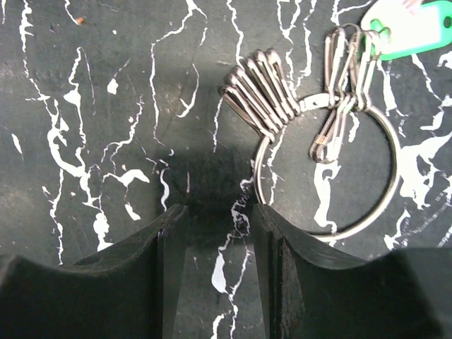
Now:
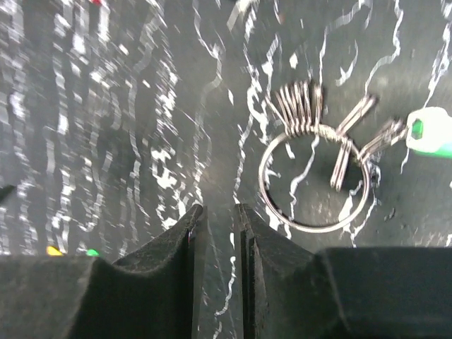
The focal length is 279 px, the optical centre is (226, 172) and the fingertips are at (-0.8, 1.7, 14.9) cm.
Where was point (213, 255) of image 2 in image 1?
out of view
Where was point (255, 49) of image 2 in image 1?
[46, 70]
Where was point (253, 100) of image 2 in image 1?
[57, 144]
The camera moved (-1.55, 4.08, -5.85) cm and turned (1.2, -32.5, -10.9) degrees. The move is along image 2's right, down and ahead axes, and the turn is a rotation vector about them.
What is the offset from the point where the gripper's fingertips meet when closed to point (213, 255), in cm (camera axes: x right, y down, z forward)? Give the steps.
Match in image 1: out of view, so can't triangulate
Depth by eye: about 27.9 cm
Right of the camera = (x - centre x) * depth / focal length = (213 - 226) * 27.9 / 279 = -1.3 cm
Down from the camera = (y - centre y) * depth / focal length = (255 - 172) * 27.9 / 279 = 8.3 cm
Offset = (right, down, depth) - fingertips = (-1.3, 8.3, 27.9) - (-0.8, 1.7, 14.9) = (-0.5, 6.6, 13.0) cm
Between the fingers? no
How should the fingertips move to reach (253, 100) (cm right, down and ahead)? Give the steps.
Match in image 1: (57, 144)
Lens distortion: small
With the camera's turn undone = (57, 144) rotated by (-1.2, 32.5, 10.9) degrees = (238, 141)
Disparity in y = 141 - 100 = 41 px
Pixels from centre = 141 - 172 = -31 px
Depth = (focal length * move down - pixels from centre * move ahead) / disparity = (279 * 4.08 - (-31) * (-5.85)) / 41 = (1138.32 - 181.35) / 41 = 956.97 / 41 = 23.3 cm
Right of the camera = (x - centre x) * depth / focal length = (253 - 226) * 23.3 / 279 = 2.3 cm
Down from the camera = (y - centre y) * depth / focal length = (100 - 172) * 23.3 / 279 = -6.0 cm
Offset = (right, down, depth) - fingertips = (2.3, -6.0, 23.3) - (-0.8, 1.7, 14.9) = (3.1, -7.7, 8.4) cm
Between the fingers? no
